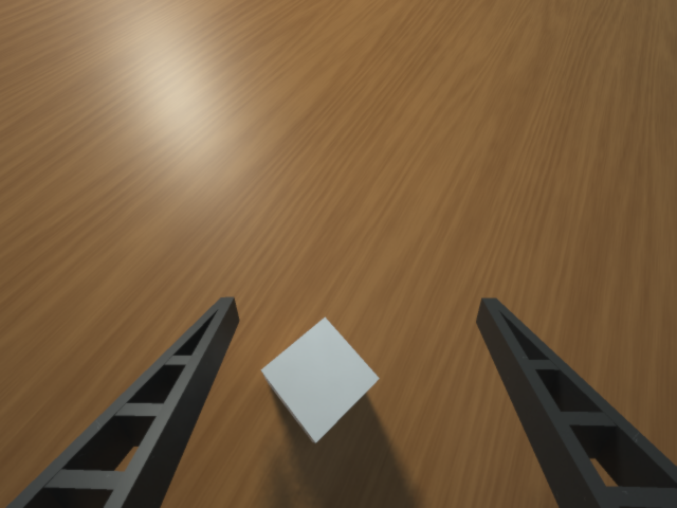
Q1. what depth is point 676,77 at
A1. About 295 millimetres

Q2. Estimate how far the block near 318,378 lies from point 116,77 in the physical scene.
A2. About 237 millimetres

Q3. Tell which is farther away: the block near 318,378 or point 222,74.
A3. Point 222,74

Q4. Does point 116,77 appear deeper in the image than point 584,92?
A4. No

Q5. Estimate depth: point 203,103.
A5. About 214 millimetres

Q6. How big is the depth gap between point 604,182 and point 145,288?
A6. About 67 millimetres

